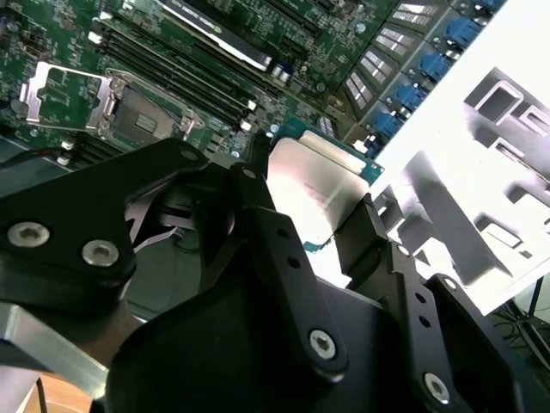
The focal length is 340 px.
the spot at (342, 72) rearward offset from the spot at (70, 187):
230 millimeters.
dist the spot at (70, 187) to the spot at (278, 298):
54 millimeters.
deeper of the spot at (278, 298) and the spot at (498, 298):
The spot at (498, 298).
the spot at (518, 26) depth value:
152 millimeters.
